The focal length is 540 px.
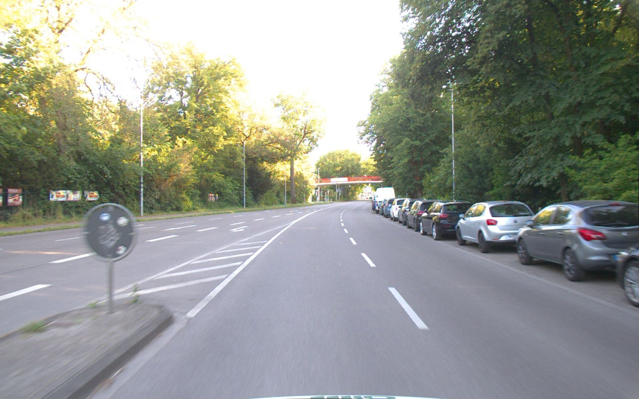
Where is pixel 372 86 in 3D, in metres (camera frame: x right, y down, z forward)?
(5.34, -11.61, 59.42)

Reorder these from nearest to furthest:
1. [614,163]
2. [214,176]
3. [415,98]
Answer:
[614,163] → [415,98] → [214,176]

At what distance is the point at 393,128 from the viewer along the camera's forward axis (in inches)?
2290

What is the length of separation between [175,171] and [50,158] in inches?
521

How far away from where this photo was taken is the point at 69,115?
32.3m

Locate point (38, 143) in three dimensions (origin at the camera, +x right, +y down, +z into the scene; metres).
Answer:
(-16.35, -2.86, 30.65)

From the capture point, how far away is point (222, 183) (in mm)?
55769

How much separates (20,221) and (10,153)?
13.8 ft

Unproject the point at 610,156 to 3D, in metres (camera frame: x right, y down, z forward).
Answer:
(9.75, -1.28, 18.31)

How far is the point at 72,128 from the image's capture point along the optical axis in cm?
2940

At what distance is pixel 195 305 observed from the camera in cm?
792

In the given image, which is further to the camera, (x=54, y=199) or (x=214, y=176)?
(x=214, y=176)

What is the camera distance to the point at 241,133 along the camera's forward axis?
237 ft

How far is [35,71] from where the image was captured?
29.3 meters

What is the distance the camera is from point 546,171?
21.4 m

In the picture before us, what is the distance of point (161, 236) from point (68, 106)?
12.5 meters

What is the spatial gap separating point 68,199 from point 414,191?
3842 cm

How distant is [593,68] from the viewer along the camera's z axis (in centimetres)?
2057

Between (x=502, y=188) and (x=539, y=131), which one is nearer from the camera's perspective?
(x=539, y=131)

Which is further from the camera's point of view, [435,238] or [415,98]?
[415,98]

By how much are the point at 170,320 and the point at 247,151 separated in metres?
65.1

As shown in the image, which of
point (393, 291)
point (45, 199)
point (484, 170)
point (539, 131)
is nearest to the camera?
point (393, 291)

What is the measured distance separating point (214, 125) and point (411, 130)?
21.5m
